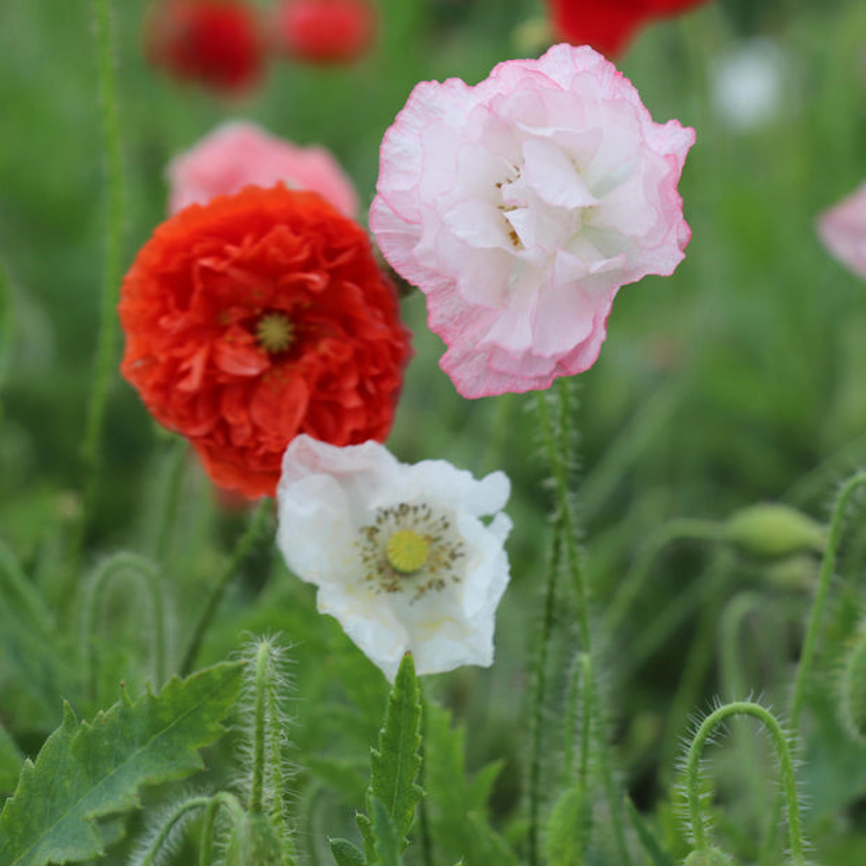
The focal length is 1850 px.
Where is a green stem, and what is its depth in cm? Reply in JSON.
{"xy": [224, 583], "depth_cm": 41.3}
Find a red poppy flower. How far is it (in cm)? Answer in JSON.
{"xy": [261, 333], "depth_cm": 39.1}
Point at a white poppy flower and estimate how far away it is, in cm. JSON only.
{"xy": [397, 549], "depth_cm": 37.6}
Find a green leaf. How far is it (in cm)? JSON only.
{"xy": [395, 759], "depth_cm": 34.7}
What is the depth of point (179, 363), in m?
0.382
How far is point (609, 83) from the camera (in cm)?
34.9
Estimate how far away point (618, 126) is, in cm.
34.9
